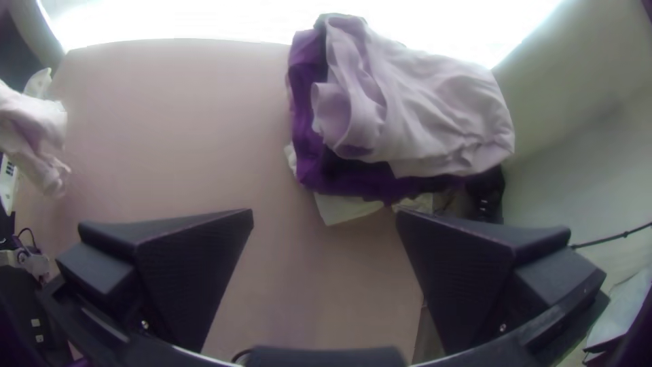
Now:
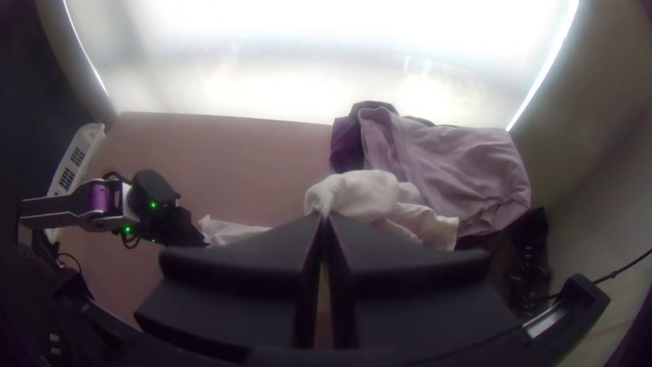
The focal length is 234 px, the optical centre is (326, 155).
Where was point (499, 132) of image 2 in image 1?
[481, 69]
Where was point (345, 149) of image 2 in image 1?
[305, 62]
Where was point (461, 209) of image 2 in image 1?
[441, 141]
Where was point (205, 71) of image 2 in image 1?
out of view
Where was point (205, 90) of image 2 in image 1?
[155, 14]
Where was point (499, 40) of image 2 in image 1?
out of view
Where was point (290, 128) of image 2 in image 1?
[243, 47]
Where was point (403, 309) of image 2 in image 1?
on the gripper
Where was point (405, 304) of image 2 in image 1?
on the gripper
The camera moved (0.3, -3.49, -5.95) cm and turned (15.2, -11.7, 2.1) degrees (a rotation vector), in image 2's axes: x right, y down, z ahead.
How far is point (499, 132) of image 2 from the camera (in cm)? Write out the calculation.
Match in image 1: (481, 69)
Lens distortion: too large to triangulate
Depth by eye ≈ 33.3 cm
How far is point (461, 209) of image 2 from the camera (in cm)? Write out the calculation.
Match in image 1: (441, 141)
Lens distortion: too large to triangulate
Depth by eye ≈ 29.8 cm
